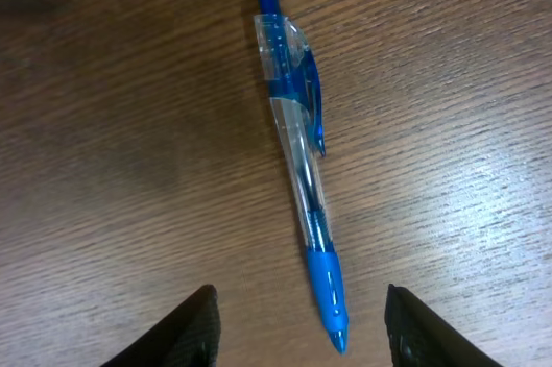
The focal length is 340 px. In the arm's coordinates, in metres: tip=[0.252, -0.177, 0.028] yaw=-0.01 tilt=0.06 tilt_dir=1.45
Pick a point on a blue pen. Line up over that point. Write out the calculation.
Blue pen: pixel (288, 60)
Going straight down, the gripper lands at: (304, 242)
Error right in the image ≈ -0.005 m
Error up in the image ≈ 0.063 m
Image right, in the arm's axes = (cos(yaw), sin(yaw)) = (cos(-0.01), sin(-0.01)) = (1.000, -0.010)
Image up, in the arm's axes = (-sin(yaw), cos(yaw)) = (0.010, 1.000)
Move = error right × image right + error up × image up = -0.005 × (1.000, -0.010) + 0.063 × (0.010, 1.000) = (-0.004, 0.063) m
Goal = tip + move = (0.252, -0.177) + (-0.004, 0.063) = (0.248, -0.114) m
Length of the move = √((-0.004)² + 0.063²) = 0.063 m
Lined up before moving (within 0.02 m)? 0.063 ≥ 0.02, so no
